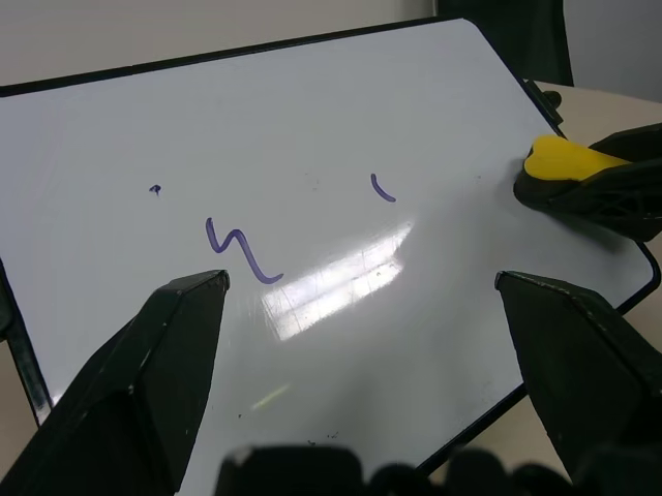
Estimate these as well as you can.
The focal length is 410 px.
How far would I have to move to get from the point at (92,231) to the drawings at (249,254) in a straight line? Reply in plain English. The estimated distance from the drawings at (249,254) to the point at (92,231) is 2.3 inches.
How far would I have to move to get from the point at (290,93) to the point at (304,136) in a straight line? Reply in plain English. The estimated distance from the point at (304,136) to the point at (290,93) is 1.0 inches.
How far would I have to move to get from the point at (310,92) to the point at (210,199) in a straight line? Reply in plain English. The estimated distance from the point at (210,199) to the point at (310,92) is 3.1 inches.
